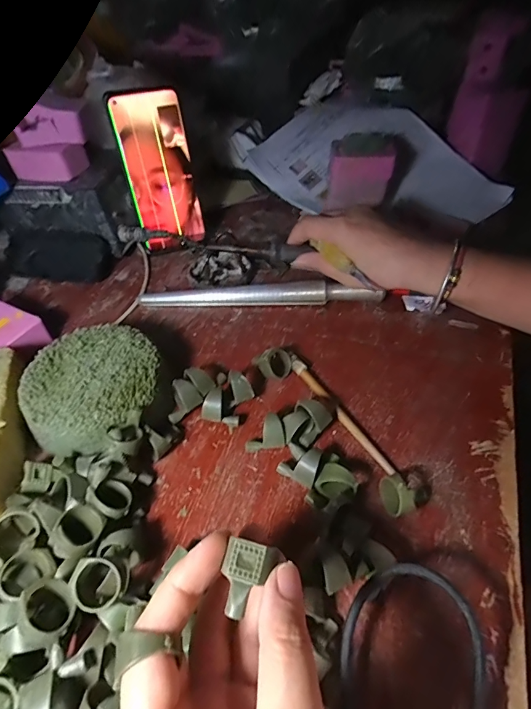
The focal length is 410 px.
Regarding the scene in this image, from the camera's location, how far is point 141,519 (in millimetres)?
264

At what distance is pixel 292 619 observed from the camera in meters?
0.155

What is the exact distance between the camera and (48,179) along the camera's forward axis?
421mm

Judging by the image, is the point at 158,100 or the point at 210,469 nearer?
the point at 210,469

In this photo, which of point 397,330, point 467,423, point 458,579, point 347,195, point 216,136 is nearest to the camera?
point 458,579

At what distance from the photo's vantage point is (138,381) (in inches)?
11.61

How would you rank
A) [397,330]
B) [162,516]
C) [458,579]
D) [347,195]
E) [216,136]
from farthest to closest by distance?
[216,136]
[347,195]
[397,330]
[162,516]
[458,579]

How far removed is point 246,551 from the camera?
0.170m

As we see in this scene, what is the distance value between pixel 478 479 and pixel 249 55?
550mm

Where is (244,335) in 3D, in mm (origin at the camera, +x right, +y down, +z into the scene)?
(-19, -18, 383)

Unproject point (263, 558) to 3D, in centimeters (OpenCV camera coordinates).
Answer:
(-0.1, 8.5, 16.9)

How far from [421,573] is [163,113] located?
1.477 feet

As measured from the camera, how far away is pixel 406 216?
509 millimetres

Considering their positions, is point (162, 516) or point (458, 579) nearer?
point (458, 579)

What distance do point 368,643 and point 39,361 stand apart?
0.288 m

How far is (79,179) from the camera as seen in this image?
41.8 cm

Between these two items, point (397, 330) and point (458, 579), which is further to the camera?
point (397, 330)

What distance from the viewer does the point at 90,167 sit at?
438mm

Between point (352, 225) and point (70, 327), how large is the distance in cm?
28.3

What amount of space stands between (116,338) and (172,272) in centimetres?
15.5

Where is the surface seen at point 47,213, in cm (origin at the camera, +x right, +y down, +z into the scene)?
(-23.4, -15.2, 43.6)

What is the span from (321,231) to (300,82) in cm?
34.5

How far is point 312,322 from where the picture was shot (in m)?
0.391
